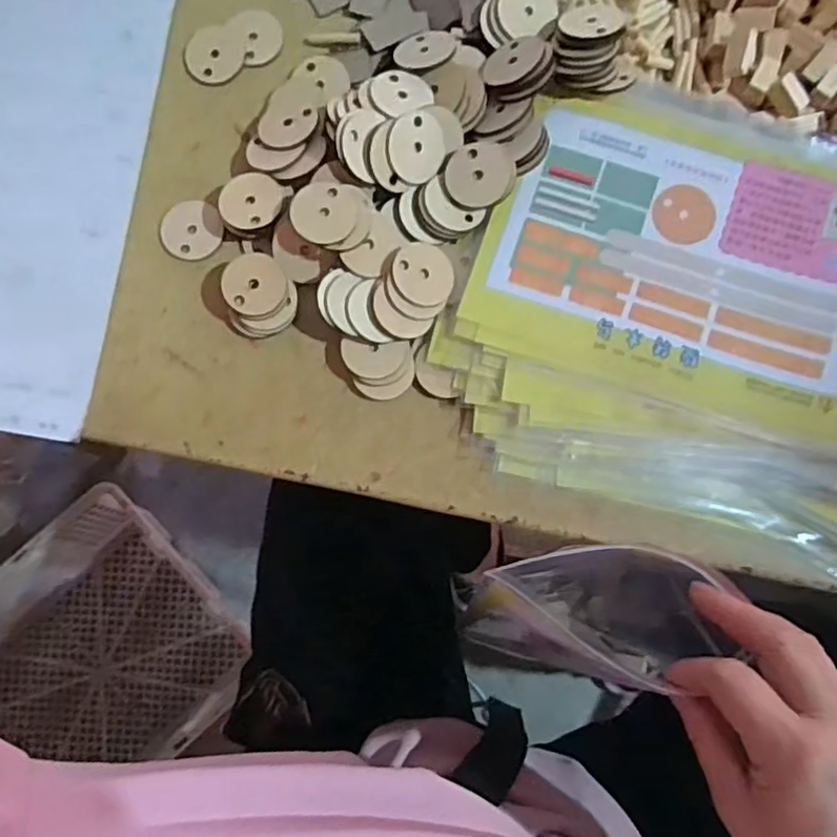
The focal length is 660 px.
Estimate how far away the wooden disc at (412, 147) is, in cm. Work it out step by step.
Endpoints: (417, 111), (417, 186)
Real size ≈ 4.0 cm
Apparent size = 186 − 111 = 75 px
Distance from the camera = focal length × real size / apparent size = 660 × 4.0 / 75 = 35.2 cm
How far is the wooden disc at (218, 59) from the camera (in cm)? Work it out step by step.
Endpoints: (183, 55), (245, 55)
Real size ≈ 3.5 cm
Apparent size = 245 − 183 = 62 px
Distance from the camera = focal length × real size / apparent size = 660 × 3.5 / 62 = 37.3 cm
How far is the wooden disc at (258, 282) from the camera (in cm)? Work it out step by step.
Endpoints: (219, 286), (289, 286)
Real size ≈ 3.7 cm
Apparent size = 289 − 219 = 70 px
Distance from the camera = focal length × real size / apparent size = 660 × 3.7 / 70 = 34.9 cm
